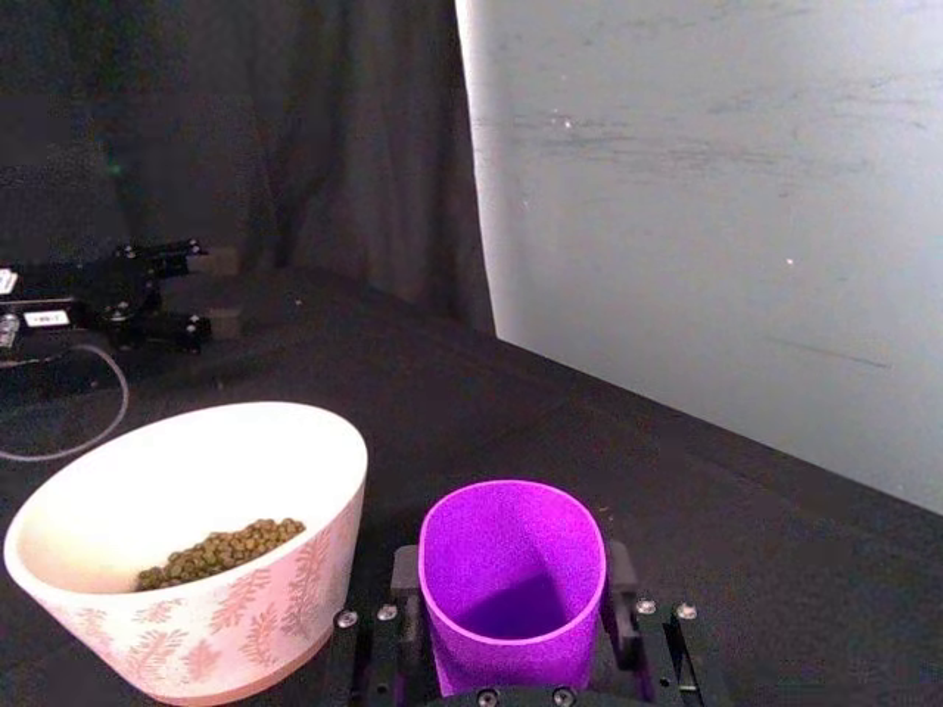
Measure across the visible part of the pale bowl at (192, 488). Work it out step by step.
Real span ≈ 13.0 cm
Opposite edges: (101, 658), (319, 408)
Apparent span = √((319 - 101)² + (658 - 408)²) = 332 px
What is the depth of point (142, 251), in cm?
40.8
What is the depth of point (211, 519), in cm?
29.6
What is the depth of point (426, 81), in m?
0.845
